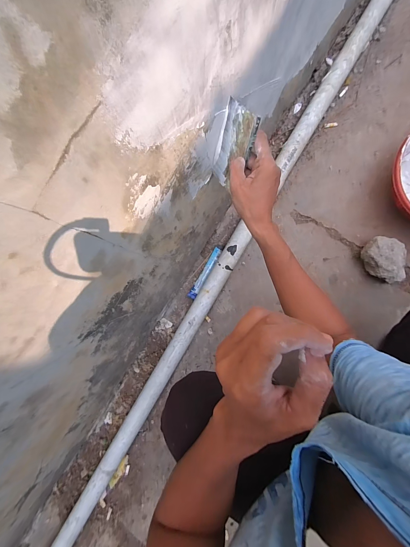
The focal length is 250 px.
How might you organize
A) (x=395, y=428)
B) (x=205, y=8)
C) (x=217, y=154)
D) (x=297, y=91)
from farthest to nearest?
1. (x=297, y=91)
2. (x=217, y=154)
3. (x=205, y=8)
4. (x=395, y=428)

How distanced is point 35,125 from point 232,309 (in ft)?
1.857

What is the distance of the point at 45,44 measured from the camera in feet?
0.518

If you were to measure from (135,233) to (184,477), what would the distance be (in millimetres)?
303

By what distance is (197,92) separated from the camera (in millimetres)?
305

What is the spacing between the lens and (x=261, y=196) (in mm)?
336

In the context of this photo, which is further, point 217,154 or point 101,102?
point 217,154

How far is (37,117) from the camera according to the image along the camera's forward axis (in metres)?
0.176

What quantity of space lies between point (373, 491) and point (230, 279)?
0.516m

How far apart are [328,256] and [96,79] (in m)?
0.600

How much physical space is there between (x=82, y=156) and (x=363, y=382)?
1.173 ft

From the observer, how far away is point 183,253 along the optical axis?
56.0cm

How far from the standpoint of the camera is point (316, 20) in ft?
1.605

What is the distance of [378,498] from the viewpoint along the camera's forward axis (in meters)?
0.180

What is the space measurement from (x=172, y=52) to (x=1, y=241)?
0.235 metres

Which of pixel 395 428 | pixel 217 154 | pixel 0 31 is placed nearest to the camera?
pixel 0 31

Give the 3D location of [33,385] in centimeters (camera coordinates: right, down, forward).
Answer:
(-24.2, 15.8, 35.0)

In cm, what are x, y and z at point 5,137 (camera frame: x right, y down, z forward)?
(-13.4, -9.1, 16.6)

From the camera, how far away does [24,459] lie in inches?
17.92

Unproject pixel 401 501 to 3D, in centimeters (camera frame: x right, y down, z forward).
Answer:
(14.0, 16.2, 17.7)

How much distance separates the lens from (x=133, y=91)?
0.751ft

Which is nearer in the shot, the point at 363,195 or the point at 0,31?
the point at 0,31

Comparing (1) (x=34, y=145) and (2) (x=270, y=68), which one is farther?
(2) (x=270, y=68)
